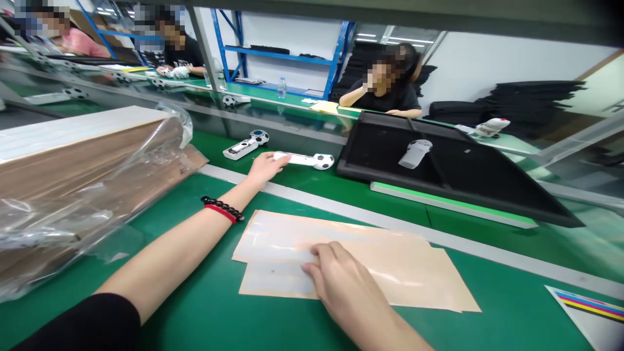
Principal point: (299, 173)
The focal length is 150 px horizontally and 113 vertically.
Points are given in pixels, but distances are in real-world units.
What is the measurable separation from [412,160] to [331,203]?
306 millimetres

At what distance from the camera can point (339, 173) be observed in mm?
410

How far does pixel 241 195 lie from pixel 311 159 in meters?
0.209

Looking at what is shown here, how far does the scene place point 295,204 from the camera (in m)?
0.333

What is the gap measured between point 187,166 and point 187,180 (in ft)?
0.165

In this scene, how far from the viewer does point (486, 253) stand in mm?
282

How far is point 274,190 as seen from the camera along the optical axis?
1.165ft

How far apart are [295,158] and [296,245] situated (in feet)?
0.769

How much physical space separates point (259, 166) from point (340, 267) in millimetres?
262

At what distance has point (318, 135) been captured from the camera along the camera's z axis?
0.686 metres

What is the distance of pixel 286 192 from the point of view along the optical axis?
35.4 cm

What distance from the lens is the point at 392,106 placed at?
1.077 m

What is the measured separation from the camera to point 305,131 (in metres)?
0.683

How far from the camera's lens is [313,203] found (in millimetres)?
342

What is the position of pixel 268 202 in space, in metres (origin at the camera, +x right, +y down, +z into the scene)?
(-0.067, 0.082, 0.327)

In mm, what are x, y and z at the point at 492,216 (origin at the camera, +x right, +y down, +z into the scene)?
(463, 134, 361)

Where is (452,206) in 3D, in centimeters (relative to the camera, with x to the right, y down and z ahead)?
(37.3, 10.5, 36.8)
